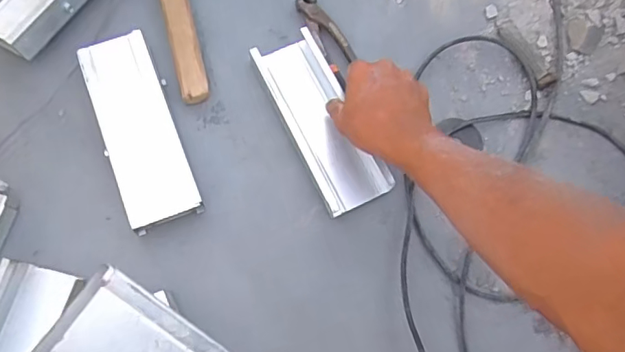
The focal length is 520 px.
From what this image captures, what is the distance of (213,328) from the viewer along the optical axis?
0.551 metres

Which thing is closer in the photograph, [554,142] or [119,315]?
[119,315]

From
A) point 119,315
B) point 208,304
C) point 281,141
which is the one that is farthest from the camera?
point 281,141

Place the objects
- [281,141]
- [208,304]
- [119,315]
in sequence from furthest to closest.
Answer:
[281,141] > [208,304] > [119,315]

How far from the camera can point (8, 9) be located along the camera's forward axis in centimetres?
61.2

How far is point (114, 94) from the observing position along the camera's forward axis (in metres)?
0.599

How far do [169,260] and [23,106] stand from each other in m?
0.260

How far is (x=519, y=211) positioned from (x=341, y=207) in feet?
0.865

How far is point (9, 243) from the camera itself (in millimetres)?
558

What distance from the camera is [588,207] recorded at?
311 mm

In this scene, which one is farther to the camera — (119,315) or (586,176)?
(586,176)

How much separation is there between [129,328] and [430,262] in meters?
0.356

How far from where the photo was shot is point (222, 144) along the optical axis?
616mm

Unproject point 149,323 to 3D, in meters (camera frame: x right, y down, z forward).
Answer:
(-0.101, 0.091, 0.325)

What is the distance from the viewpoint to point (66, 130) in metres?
0.617

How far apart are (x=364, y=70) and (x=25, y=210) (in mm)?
402

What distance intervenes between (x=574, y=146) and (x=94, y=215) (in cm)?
57.4

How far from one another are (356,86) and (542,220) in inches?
10.30

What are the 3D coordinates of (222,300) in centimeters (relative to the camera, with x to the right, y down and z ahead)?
(-9.7, 13.4, 56.2)

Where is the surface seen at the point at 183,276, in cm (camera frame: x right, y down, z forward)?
(-14.2, 11.0, 57.4)

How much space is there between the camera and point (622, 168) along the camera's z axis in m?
0.627

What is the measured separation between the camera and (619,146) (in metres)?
0.634

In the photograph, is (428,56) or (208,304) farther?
(428,56)
